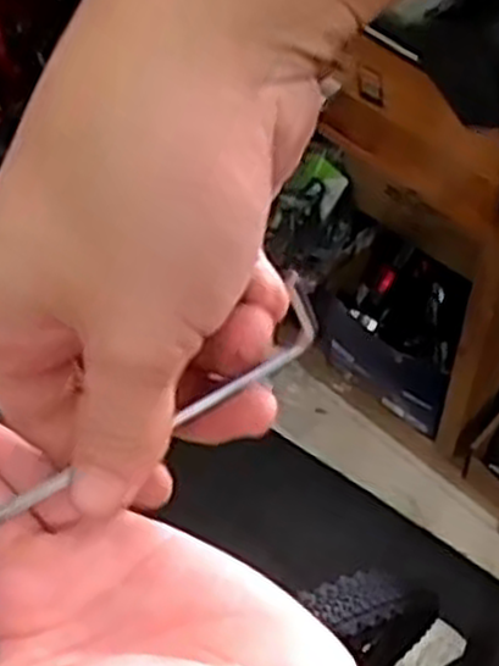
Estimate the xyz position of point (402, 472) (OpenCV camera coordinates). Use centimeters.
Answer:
(24.9, 22.8, 152.1)

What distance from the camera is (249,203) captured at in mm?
194

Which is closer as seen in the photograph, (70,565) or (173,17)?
(173,17)

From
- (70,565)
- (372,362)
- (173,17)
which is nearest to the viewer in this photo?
(173,17)

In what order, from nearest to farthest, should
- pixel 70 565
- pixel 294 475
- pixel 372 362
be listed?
pixel 70 565 → pixel 372 362 → pixel 294 475

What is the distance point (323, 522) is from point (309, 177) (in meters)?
0.550

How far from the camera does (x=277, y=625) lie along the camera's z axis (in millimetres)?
225

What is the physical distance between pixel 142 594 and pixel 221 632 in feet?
0.085

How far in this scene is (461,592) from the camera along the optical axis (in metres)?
1.383

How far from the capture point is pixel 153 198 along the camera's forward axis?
0.185 m

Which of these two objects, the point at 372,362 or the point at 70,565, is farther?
the point at 372,362

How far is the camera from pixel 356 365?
142.4 cm

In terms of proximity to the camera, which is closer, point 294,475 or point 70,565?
point 70,565

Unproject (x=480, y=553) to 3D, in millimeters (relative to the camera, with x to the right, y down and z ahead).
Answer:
(361, 345, 1446)

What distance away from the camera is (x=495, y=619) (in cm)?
134.3

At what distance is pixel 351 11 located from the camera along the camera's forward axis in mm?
203

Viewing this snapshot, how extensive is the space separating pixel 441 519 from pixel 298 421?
285 mm

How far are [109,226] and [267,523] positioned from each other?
4.427 ft

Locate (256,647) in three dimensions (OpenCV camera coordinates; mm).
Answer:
(2, 73, 218)

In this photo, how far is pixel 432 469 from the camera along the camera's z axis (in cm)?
151.0

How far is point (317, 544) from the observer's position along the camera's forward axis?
1.479 m
